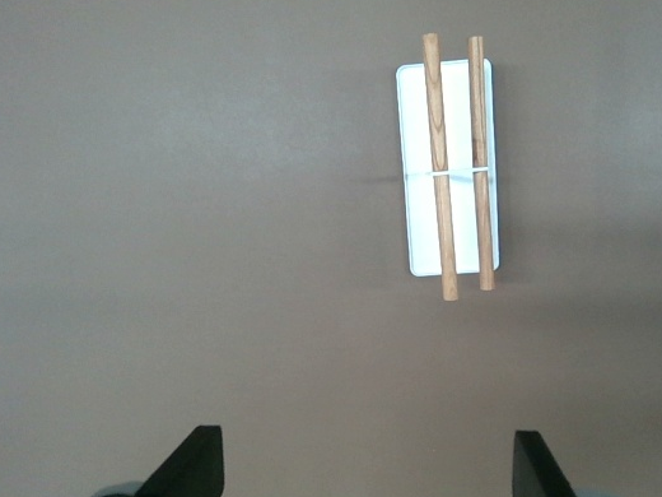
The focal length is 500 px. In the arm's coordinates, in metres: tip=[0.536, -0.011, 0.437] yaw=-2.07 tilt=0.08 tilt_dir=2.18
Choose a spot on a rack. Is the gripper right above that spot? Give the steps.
Rack: at (420, 222)
Going straight down, the gripper lands at: (404, 265)
Error right in the image ≈ 0.020 m
Error up in the image ≈ 0.053 m
Image right, in the arm's axes = (cos(yaw), sin(yaw)) = (cos(-2.07), sin(-2.07)) = (-0.479, -0.878)
Image up, in the arm's axes = (-sin(yaw), cos(yaw)) = (0.878, -0.479)
Move = error right · image right + error up · image up = 0.020 · (-0.479, -0.878) + 0.053 · (0.878, -0.479) = (0.037, -0.043) m
Target = tip + move = (0.536, -0.011) + (0.037, -0.043) = (0.573, -0.054) m
Length of the move = √(0.037² + (-0.043)²) = 0.057 m
Lined up (within 0.02 m)? 0.057 ≥ 0.02, so no
